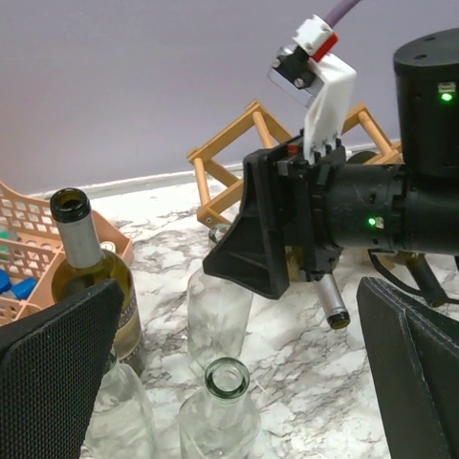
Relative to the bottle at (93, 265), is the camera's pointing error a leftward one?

No

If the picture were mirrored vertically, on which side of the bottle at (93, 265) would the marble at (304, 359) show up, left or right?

Right

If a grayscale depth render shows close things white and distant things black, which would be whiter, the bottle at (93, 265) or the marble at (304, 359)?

The bottle

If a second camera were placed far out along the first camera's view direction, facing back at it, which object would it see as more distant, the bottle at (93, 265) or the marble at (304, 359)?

The bottle

